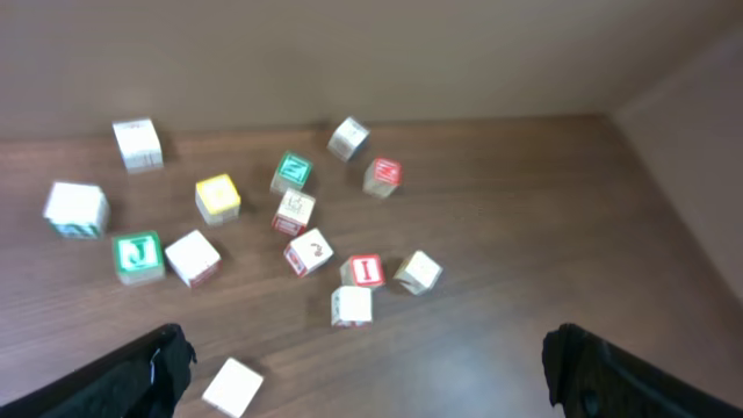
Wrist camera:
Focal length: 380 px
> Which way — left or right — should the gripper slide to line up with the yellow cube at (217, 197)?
left
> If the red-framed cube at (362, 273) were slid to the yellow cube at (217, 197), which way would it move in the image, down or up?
up
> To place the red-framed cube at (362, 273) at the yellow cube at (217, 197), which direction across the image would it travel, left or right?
left
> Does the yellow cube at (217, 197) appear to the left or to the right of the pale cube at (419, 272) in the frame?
left
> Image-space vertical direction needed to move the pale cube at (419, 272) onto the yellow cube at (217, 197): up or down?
up
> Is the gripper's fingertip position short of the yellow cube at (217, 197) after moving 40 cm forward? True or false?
False
